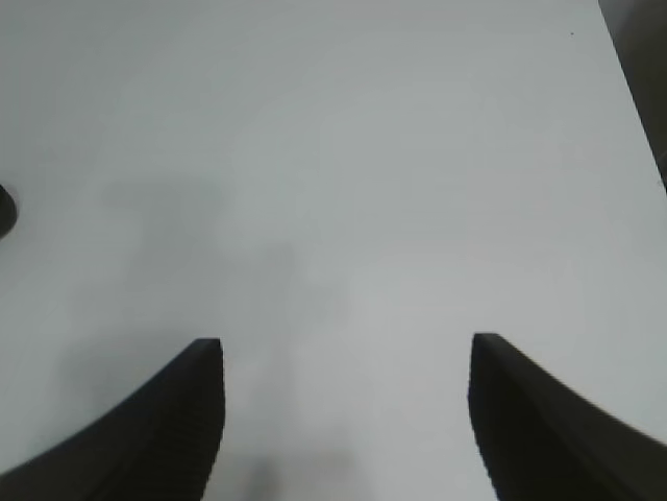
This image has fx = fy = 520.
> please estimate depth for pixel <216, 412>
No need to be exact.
Around 0.11 m.
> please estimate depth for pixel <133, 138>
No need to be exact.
Around 0.46 m.
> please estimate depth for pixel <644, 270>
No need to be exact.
Around 0.39 m.
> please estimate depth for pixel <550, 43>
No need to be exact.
Around 0.52 m.
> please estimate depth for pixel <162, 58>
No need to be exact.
Around 0.52 m.
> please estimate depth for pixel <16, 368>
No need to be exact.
Around 0.36 m.
